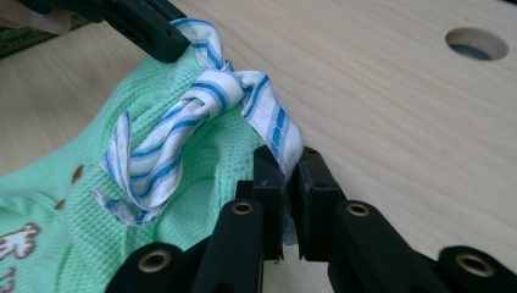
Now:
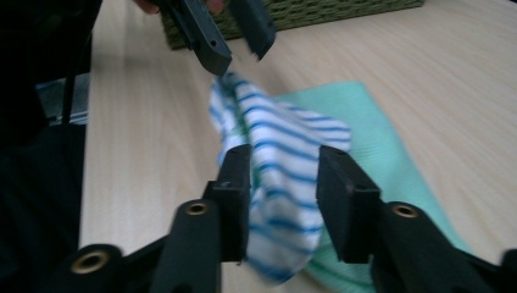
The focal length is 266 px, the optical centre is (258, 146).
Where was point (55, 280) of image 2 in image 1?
on the gripper
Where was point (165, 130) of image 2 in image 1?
out of view
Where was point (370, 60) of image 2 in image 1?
hidden
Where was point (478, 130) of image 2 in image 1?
hidden
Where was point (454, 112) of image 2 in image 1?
hidden
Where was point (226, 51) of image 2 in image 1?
moved
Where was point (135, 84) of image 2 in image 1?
out of view
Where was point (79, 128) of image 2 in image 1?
out of view
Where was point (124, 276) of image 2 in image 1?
on the gripper
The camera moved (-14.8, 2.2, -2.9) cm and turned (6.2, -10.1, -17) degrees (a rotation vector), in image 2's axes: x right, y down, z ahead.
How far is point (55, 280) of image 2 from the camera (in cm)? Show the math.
In image 1: it moves with the camera, so can't triangulate
Estimated depth ~ 4.9 cm
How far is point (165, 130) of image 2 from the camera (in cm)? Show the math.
In image 1: out of view, so can't triangulate
Estimated depth ~ 23.6 cm
